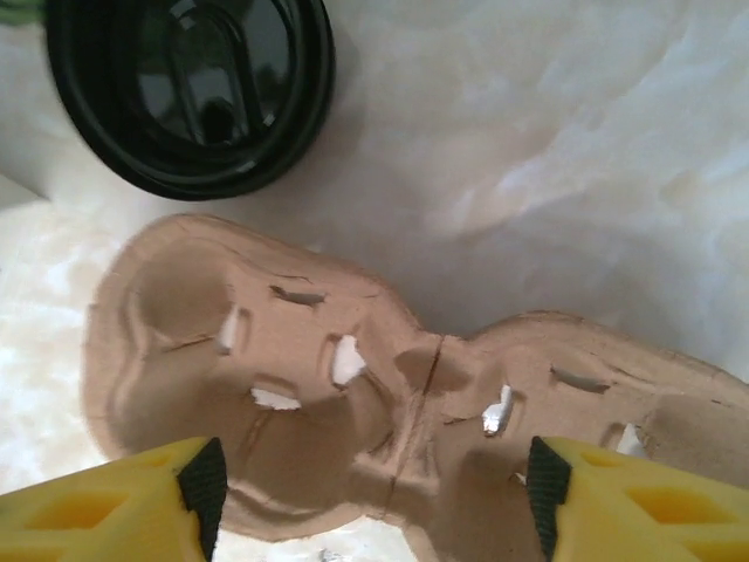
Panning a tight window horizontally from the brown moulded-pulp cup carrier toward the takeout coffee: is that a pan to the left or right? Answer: left
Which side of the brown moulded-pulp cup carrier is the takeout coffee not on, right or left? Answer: right
